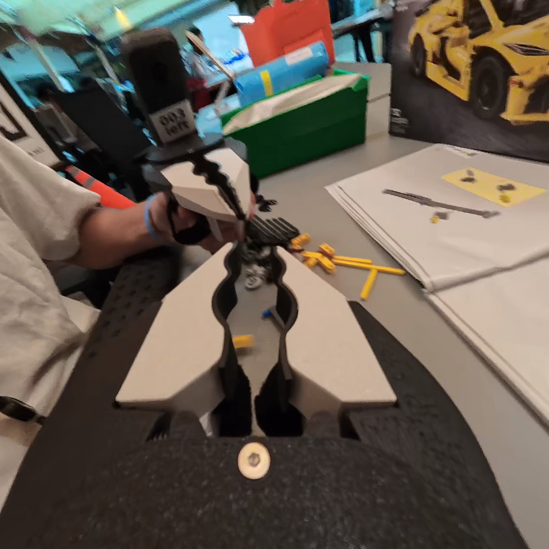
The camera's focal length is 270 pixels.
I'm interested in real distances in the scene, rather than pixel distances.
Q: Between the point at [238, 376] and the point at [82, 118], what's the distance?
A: About 1381 mm.
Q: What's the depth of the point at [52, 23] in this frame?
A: About 4528 mm.
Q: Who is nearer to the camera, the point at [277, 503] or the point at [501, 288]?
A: The point at [277, 503].
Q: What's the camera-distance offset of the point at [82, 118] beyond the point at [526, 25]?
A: About 801 mm.
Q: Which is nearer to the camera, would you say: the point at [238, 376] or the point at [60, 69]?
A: The point at [238, 376].
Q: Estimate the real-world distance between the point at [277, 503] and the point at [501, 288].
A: About 252 mm.
